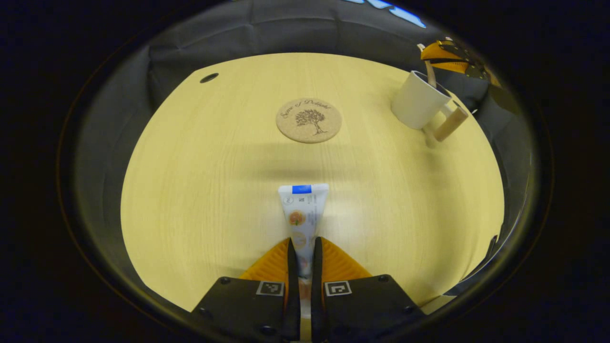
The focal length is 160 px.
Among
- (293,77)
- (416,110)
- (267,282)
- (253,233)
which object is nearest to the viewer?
(267,282)

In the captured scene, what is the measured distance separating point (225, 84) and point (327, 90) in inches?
8.49

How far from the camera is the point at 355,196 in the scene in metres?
0.158

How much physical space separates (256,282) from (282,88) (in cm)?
29.3

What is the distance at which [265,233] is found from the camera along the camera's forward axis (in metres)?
0.139

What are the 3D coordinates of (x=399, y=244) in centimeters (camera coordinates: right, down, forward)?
(11.1, 9.4, 13.5)

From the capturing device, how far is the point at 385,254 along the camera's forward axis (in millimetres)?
131

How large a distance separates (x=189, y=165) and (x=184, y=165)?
0.012m

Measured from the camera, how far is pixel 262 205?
0.493 ft

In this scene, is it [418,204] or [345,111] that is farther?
[345,111]

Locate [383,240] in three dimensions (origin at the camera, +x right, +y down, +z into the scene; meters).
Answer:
(0.087, 0.083, 0.138)

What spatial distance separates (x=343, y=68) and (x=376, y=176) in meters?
0.319

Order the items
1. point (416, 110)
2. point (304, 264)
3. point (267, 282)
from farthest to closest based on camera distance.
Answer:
1. point (416, 110)
2. point (304, 264)
3. point (267, 282)

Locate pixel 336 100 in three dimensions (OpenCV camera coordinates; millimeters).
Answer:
(52, -136, 219)

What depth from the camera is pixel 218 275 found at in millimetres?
113

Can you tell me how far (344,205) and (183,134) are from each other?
0.878 feet

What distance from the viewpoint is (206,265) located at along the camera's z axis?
0.382 ft

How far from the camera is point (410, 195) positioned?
160 millimetres

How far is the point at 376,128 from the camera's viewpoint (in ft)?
0.653

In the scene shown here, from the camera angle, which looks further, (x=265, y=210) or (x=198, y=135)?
(x=198, y=135)

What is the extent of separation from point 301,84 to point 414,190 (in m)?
0.270

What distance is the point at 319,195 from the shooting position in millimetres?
131

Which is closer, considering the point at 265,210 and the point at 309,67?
the point at 265,210
